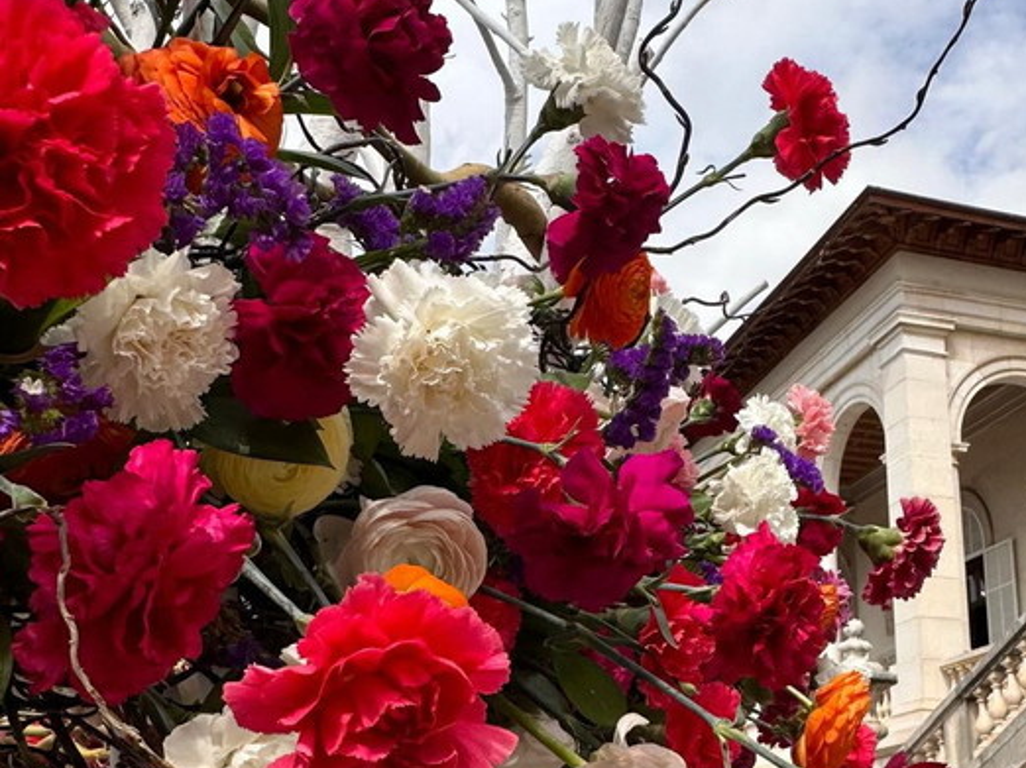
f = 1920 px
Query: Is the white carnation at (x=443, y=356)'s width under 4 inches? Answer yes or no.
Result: yes
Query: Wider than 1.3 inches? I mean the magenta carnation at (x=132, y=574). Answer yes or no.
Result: yes
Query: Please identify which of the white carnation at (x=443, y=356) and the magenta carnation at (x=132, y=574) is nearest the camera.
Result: The magenta carnation is closer to the camera.
